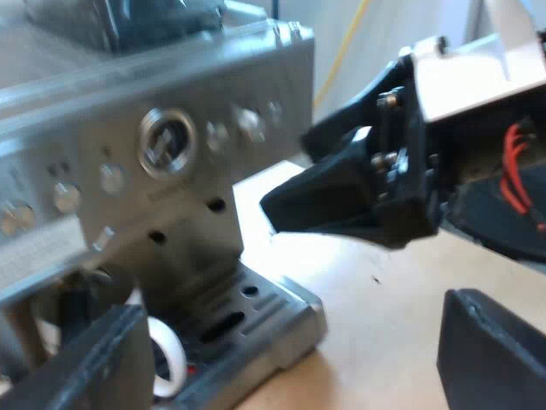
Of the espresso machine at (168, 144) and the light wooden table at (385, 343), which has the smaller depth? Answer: The espresso machine
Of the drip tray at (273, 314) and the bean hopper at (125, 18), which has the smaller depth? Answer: The bean hopper
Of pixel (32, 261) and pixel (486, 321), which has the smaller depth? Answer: Pixel (486, 321)
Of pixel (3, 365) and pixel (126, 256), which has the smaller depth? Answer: Pixel (3, 365)
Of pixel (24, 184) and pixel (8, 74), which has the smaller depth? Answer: Pixel (24, 184)
